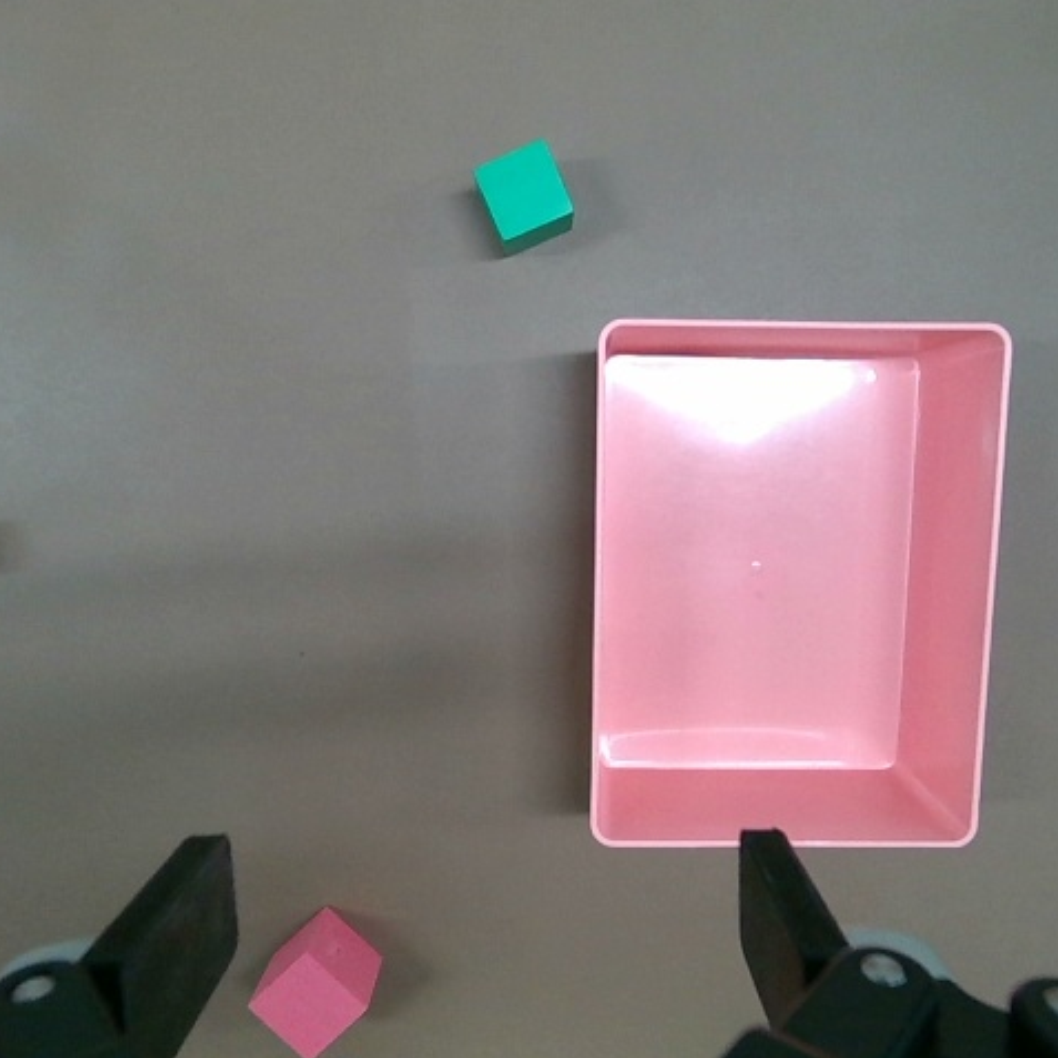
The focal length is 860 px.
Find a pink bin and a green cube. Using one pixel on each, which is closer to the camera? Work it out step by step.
Pink bin: at (801, 473), depth ≈ 60.7 cm
Green cube: at (522, 182), depth ≈ 54.4 cm
Depths: 54.4 < 60.7
Closer: green cube
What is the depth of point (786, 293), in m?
0.592
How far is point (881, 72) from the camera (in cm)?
57.3
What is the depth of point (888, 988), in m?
0.100
